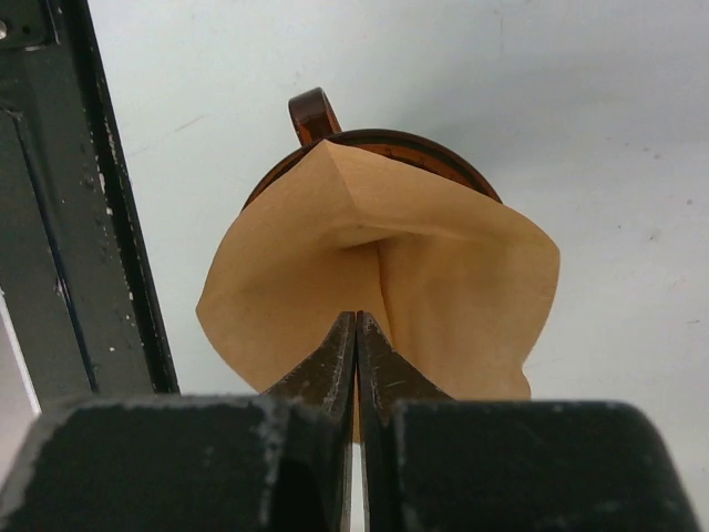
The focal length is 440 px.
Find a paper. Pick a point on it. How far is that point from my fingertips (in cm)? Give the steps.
Where the fingertips would meet: pixel (355, 317), depth ≈ 14.9 cm
Paper: pixel (358, 229), depth ≈ 16.4 cm
Forward = object depth − fingertip depth = 16.4 − 14.9 = 1.5 cm
Right of the fingertips ≈ 0.1 cm
Down from the fingertips ≈ -3.1 cm
Distance = √(forward² + right² + down²) = √(1.5² + 0.1² + (-3.1)²) = 3.4 cm
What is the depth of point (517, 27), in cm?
31.7
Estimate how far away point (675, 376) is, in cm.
38.2
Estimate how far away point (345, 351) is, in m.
0.10
